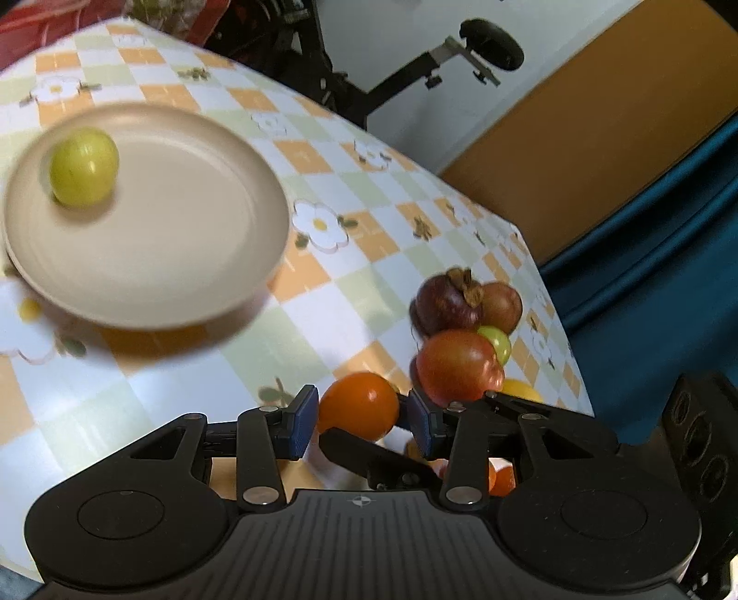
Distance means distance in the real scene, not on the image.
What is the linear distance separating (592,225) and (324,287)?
68.2cm

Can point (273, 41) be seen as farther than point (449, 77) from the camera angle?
No

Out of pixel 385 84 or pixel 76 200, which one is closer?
pixel 76 200

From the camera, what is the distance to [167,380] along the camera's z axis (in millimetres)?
151

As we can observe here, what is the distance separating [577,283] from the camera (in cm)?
70.2

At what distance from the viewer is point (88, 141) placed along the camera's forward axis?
128 mm

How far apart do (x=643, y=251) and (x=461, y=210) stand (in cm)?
45.3

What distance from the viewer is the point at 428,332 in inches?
11.16

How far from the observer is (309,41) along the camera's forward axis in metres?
0.814

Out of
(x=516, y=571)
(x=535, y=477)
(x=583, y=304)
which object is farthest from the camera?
(x=583, y=304)

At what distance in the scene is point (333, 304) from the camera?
0.247 m

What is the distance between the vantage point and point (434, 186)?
0.505 metres

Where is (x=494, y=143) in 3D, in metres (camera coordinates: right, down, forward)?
(0.273, -0.344, 0.610)

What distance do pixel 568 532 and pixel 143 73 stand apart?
43.8 centimetres

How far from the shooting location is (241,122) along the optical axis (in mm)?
294

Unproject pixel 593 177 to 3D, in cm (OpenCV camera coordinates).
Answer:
(48.8, -28.4, 56.5)

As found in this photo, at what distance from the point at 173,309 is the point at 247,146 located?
0.147 m

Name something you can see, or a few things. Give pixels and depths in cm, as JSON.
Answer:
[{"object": "checked tablecloth", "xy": [323, 323], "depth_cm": 23.3}, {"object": "small orange fruit", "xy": [359, 411], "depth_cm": 14.1}, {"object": "beige plate", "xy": [194, 277], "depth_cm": 18.3}]
